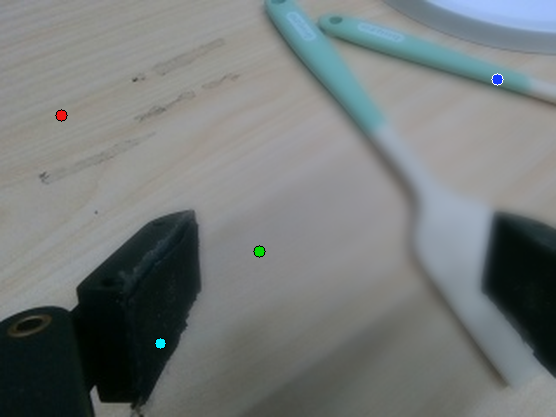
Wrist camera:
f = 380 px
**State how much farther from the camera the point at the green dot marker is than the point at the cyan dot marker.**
2.5 inches farther.

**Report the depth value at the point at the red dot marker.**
Its depth is about 7.0 inches.

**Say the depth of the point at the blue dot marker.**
The camera is 6.8 inches from the point at the blue dot marker.

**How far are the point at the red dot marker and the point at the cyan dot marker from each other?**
approx 5.6 inches

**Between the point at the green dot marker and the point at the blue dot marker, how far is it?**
~5.5 inches

